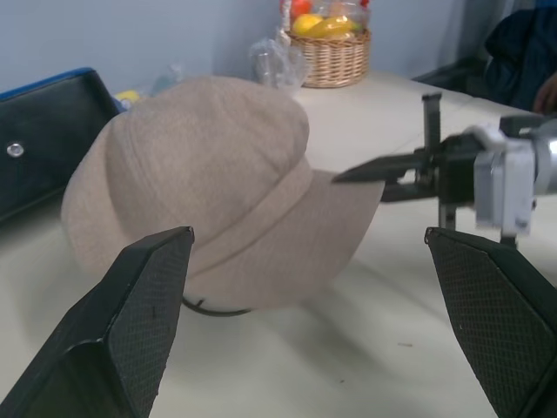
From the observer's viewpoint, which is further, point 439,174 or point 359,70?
point 359,70

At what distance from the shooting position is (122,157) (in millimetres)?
192

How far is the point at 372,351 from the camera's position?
0.930ft

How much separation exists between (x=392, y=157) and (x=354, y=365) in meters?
0.167

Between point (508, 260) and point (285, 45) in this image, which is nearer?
point (508, 260)

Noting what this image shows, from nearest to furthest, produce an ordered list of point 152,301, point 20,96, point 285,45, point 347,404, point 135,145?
point 152,301 < point 135,145 < point 347,404 < point 20,96 < point 285,45

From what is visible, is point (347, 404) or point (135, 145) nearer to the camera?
point (135, 145)

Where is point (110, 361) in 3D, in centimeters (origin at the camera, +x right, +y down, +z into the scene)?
(-2.8, 2.6, 5.7)

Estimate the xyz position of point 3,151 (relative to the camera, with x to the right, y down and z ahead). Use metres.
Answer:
(-0.308, -0.067, 0.380)

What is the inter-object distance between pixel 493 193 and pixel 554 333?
14.0cm

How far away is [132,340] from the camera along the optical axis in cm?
6.4

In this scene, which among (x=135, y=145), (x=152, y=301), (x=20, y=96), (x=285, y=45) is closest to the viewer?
(x=152, y=301)

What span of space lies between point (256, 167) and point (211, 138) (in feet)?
0.106

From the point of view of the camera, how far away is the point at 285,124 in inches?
8.91

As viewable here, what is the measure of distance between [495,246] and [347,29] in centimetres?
71.7

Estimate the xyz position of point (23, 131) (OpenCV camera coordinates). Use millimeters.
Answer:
(-294, -91, 391)

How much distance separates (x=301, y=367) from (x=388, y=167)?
0.561ft

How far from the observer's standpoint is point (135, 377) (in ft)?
0.211

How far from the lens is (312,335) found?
0.973 feet

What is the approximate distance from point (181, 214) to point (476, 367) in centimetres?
15.6

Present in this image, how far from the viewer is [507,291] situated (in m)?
0.068

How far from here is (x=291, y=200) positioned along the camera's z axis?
0.240 meters

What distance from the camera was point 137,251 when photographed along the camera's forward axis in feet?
0.253
